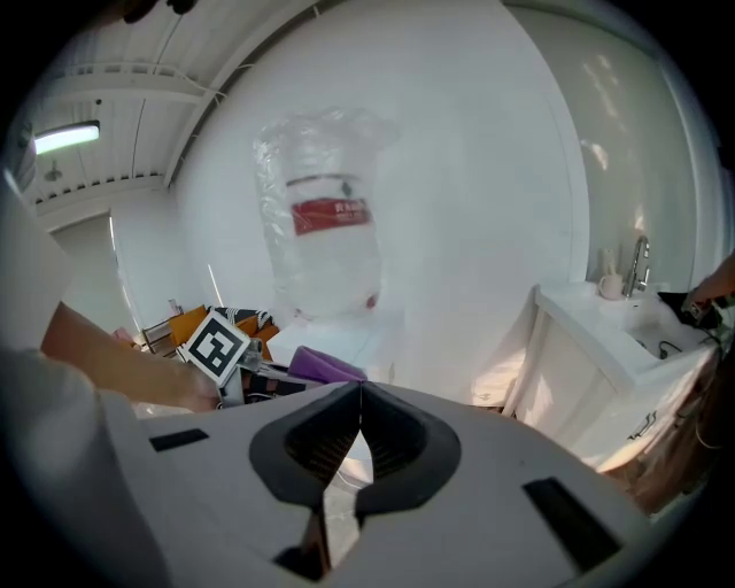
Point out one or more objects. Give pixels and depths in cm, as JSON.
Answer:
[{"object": "purple cloth", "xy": [326, 365], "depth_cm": 24.4}, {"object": "bottle", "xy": [322, 237], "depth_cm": 30.0}]

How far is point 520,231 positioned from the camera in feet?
1.568

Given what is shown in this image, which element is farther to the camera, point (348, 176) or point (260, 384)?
point (348, 176)

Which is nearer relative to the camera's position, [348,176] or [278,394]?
[278,394]

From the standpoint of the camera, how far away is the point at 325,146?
0.251m

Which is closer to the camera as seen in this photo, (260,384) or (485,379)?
(260,384)

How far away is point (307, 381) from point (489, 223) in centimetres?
70.5

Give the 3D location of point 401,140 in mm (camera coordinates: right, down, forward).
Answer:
(130, -589, 523)

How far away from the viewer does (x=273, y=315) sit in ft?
4.076

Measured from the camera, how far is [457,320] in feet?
2.239

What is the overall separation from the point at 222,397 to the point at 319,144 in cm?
41.1

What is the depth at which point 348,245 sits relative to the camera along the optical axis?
32.7 cm

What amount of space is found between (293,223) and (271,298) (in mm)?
1078

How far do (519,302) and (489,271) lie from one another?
18.5 centimetres

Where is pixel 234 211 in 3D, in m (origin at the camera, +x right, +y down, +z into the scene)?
(-1.012, -0.644, 1.065)

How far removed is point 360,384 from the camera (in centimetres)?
10.0

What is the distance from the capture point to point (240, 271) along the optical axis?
4.113ft

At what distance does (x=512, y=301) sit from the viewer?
56.7 cm
